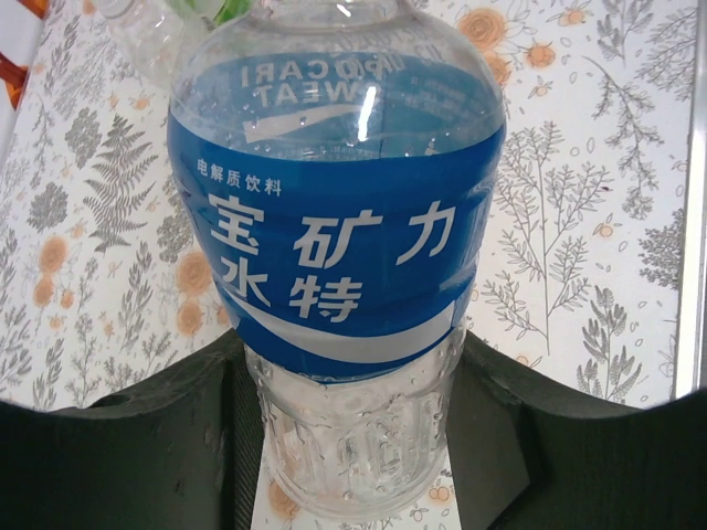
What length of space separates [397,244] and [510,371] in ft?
0.148

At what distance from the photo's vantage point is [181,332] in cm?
39.6

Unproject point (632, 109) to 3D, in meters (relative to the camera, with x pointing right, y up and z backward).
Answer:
(0.201, 0.111, -0.304)

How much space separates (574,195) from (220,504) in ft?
0.994

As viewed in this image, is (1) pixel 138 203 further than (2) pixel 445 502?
Yes

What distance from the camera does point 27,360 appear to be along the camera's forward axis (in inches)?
17.96

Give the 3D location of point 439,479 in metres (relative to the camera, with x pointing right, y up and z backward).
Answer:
(0.063, -0.150, -0.302)

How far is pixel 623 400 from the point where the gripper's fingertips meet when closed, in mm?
225

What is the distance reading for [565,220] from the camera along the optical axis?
305 millimetres

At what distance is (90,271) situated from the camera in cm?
44.9

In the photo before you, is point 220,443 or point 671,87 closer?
point 220,443

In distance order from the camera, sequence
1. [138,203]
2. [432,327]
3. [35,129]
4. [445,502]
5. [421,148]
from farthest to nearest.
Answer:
[35,129]
[138,203]
[445,502]
[432,327]
[421,148]

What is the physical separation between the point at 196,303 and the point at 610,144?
0.360 meters

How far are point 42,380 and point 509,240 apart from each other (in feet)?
1.556

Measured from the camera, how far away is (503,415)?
0.074 m

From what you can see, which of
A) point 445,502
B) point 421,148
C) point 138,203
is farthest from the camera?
point 138,203

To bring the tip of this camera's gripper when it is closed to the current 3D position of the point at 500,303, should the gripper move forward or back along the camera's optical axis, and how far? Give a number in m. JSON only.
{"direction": "forward", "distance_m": 0.161}

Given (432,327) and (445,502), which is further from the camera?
(445,502)

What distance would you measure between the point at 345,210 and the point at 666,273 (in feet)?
0.990

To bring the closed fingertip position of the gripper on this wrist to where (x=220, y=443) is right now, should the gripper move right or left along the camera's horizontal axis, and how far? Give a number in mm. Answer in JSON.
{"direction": "left", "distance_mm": 29}

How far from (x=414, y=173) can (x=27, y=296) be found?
0.555m

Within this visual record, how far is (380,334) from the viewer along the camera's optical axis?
0.075 m

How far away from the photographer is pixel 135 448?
0.058m

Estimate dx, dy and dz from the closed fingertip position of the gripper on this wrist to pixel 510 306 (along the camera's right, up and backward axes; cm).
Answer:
(11.4, -1.0, -15.8)

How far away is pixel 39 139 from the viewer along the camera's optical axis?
517 millimetres

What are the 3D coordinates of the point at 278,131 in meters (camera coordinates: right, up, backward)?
(-0.010, 0.019, -0.062)

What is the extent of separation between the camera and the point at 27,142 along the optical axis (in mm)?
524
